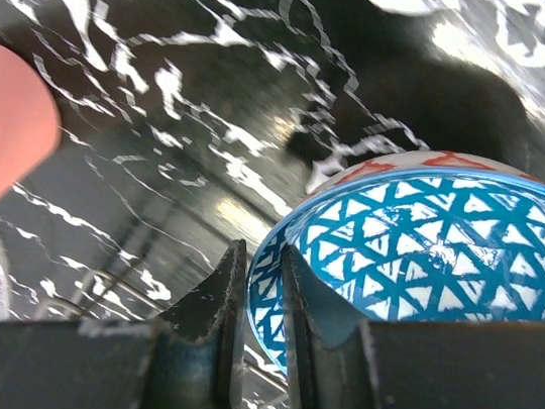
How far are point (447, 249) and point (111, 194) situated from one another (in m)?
0.165

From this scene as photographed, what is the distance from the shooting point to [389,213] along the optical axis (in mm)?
156

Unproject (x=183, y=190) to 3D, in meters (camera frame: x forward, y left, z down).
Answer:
(0.195, 0.044, -0.007)

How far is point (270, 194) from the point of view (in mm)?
183

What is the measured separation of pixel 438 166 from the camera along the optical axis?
0.118 meters

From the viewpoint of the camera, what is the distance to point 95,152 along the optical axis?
197 millimetres

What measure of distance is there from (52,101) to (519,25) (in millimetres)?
192

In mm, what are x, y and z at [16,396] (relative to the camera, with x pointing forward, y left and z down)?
(30, 20, 15)

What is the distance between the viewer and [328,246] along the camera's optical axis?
0.527ft

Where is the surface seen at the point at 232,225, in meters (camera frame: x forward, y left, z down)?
(0.199, 0.020, 0.011)

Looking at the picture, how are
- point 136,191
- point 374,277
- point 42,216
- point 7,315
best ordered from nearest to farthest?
1. point 374,277
2. point 136,191
3. point 42,216
4. point 7,315

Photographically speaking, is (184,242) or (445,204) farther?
(184,242)

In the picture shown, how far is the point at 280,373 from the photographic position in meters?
0.258

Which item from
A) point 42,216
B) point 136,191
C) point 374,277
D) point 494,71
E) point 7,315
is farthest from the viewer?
point 7,315

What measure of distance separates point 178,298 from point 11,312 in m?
0.288

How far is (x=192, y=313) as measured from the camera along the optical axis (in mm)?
83

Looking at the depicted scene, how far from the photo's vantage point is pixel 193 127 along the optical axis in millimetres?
174

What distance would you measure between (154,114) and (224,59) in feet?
0.143

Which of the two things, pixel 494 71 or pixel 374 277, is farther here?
pixel 374 277

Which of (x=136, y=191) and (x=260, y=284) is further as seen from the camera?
(x=136, y=191)

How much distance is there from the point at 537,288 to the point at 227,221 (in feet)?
0.437

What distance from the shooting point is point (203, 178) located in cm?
18.8

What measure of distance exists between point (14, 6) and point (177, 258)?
140 millimetres
